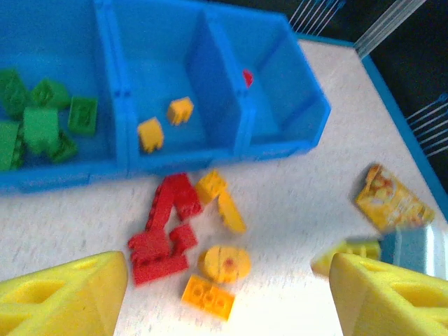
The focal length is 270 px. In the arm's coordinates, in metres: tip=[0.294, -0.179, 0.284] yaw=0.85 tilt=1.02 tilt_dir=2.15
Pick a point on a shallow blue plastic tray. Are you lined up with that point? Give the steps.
Shallow blue plastic tray: at (182, 159)
Spot straight below the gripper: (134, 298)
Offset right in the picture ≈ 0.028 m
Offset up in the picture ≈ 0.160 m
Picture right, in the arm's axes = (cos(yaw), sin(yaw)) = (cos(0.85), sin(0.85)) = (0.660, 0.751)
Picture up, in the arm's axes = (-sin(yaw), cos(yaw)) = (-0.751, 0.660)
Move = offset right · picture right + offset up · picture up = 0.028 · (0.660, 0.751) + 0.160 · (-0.751, 0.660) = (-0.102, 0.127) m
Goal = tip + move = (0.294, -0.179) + (-0.102, 0.127) = (0.192, -0.052) m
Length of the move = √((-0.102)² + 0.127²) = 0.163 m
Lined up (within 0.02 m)? 0.163 ≥ 0.02, so no
